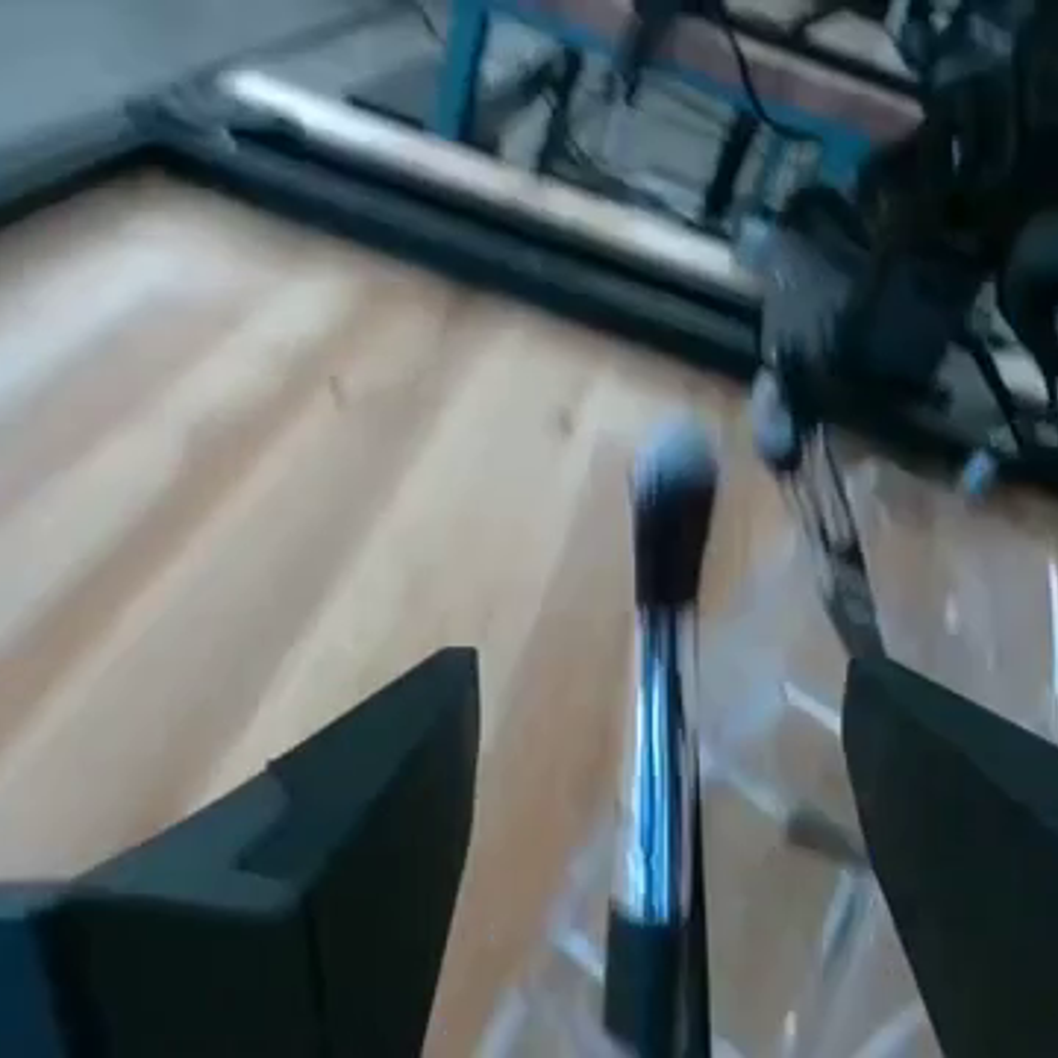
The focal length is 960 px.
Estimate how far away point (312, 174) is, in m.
0.460
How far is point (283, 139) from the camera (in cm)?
47.9
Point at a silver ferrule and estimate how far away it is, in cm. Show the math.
Location: (656, 853)
Opposite edges: (650, 924), (676, 611)
Apparent size = √((676 - 650)² + (924 - 611)²) = 314 px
True size ≈ 4.8 cm
Depth = focal length × true size / apparent size = 960 × 4.8 / 314 = 14.7 cm
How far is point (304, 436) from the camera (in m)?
0.326
